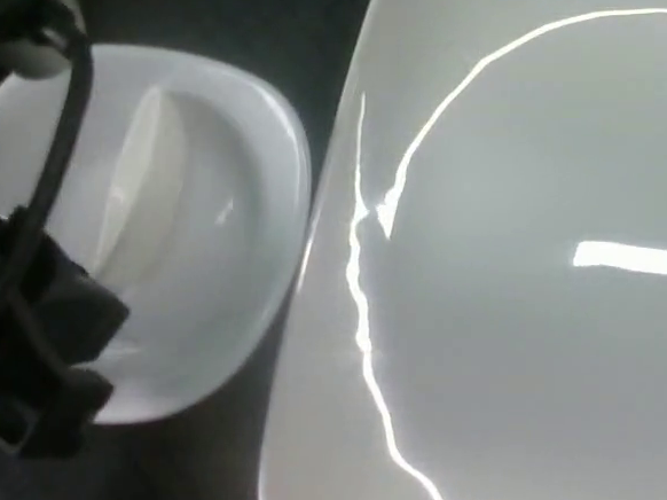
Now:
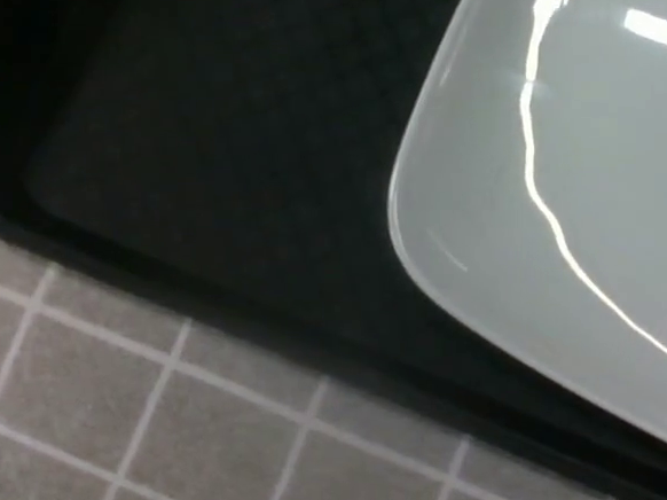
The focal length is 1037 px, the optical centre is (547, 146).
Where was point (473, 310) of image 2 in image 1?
out of view
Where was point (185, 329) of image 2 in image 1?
out of view
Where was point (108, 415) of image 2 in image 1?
out of view
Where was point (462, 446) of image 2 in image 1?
out of view
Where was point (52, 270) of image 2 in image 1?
out of view
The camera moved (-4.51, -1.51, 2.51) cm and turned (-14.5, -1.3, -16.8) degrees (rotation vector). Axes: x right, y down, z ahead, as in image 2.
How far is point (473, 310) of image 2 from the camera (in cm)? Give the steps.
In image 1: out of view, so can't triangulate
Depth ~ 31.5 cm
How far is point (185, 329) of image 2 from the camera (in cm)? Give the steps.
In image 1: out of view, so can't triangulate
Depth ~ 33.0 cm
